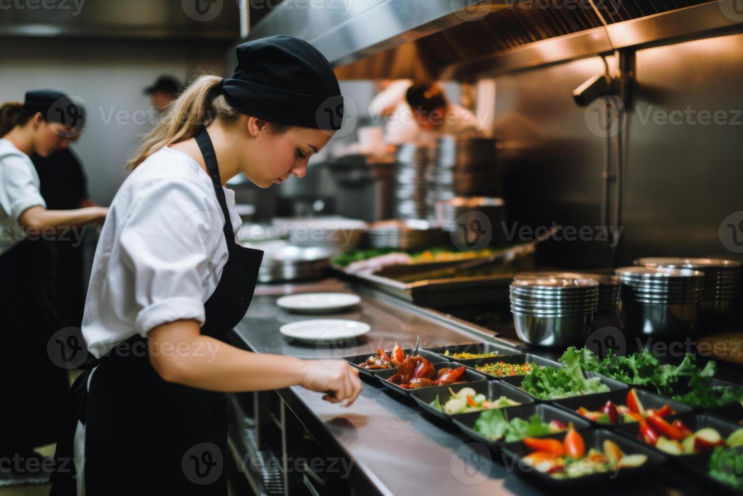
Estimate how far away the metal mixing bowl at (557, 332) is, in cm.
181.6
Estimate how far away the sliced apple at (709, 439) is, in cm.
110.0
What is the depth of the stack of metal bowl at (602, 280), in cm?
200.2
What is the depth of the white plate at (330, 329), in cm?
209.4
